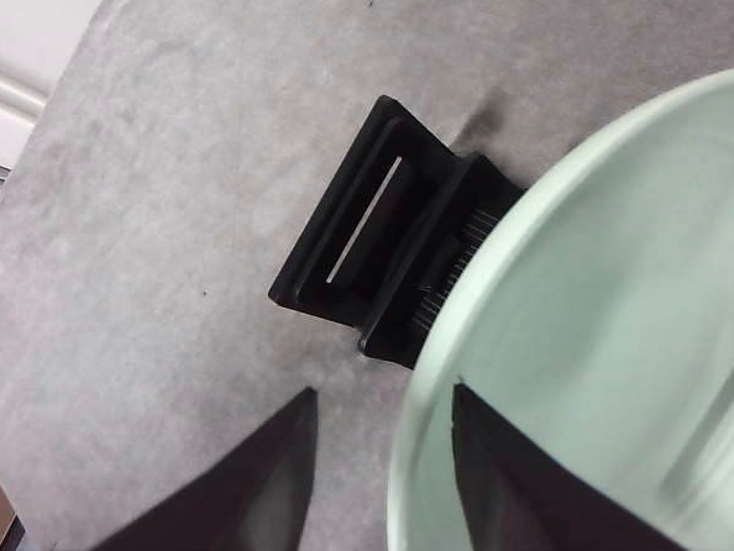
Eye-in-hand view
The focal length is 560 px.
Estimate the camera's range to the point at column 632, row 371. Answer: 0.174m
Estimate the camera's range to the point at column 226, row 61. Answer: 0.459m
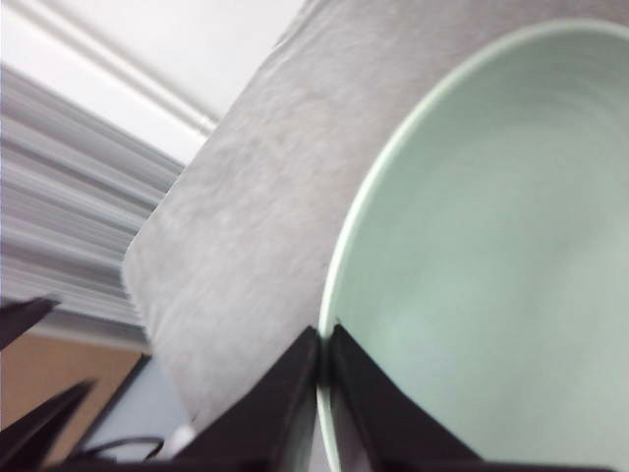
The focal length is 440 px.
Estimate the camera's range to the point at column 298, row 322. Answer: 0.483m
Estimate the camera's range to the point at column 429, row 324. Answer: 0.163m
